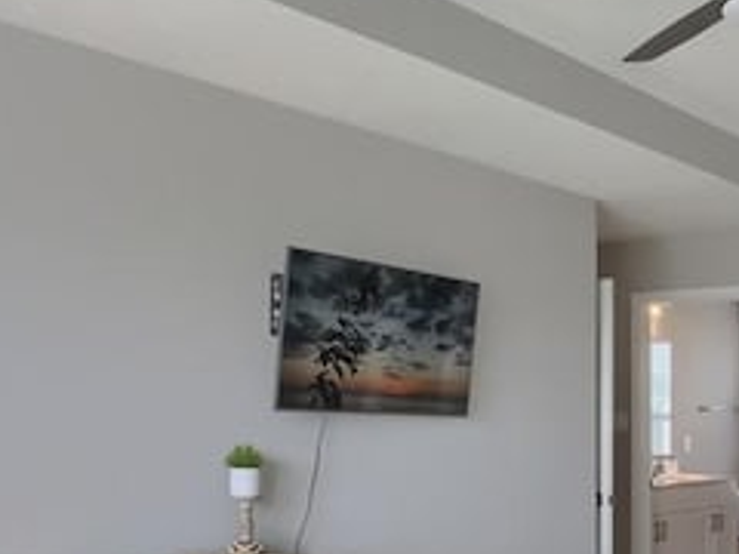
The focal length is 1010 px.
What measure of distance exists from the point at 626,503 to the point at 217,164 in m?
3.63

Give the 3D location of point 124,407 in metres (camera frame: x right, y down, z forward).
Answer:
(-0.75, 0.42, 3.30)

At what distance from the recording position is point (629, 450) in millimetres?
6018

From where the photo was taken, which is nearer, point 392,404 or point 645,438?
point 392,404

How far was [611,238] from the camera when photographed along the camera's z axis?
610 centimetres

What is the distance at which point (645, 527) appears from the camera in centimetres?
587

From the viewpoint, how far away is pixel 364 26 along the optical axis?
3.06 metres

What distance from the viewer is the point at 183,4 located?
2915 millimetres

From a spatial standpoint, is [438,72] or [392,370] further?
[392,370]

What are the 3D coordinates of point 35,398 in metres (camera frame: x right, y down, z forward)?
(-0.95, 0.37, 3.11)

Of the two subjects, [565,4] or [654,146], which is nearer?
[565,4]

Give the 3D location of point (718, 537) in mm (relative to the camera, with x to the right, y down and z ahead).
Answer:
(2526, 1873, 6890)

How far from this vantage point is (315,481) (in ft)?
12.4

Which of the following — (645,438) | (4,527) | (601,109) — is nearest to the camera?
(4,527)

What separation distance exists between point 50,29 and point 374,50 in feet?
2.97

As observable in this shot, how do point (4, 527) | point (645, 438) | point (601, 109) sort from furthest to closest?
point (645, 438) → point (601, 109) → point (4, 527)

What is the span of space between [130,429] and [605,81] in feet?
6.93

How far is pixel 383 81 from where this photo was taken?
343 cm

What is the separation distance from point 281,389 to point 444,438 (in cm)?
89

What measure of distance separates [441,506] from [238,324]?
1.23 meters

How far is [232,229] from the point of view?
362 centimetres

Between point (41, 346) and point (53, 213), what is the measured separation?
1.28ft

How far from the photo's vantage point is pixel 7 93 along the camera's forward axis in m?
3.14
